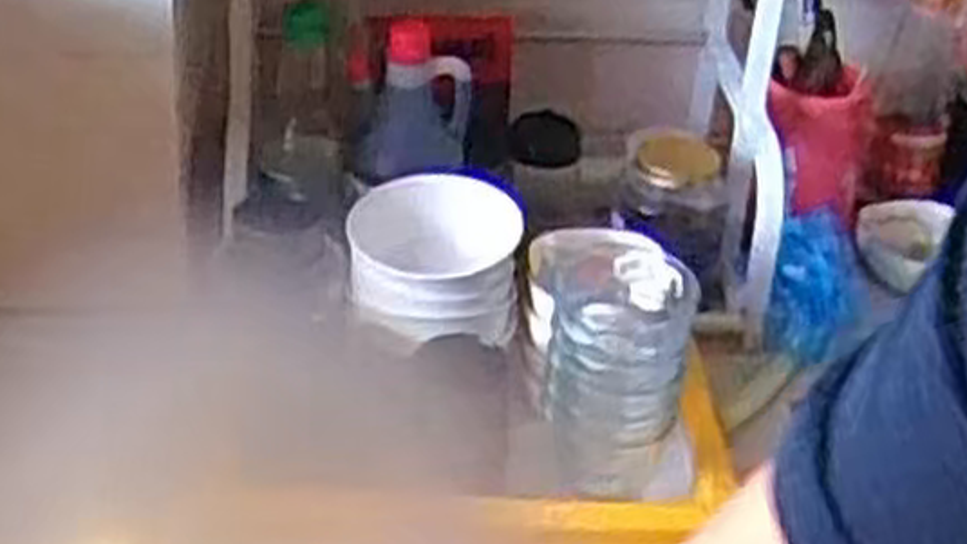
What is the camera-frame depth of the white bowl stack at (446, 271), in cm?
91.1
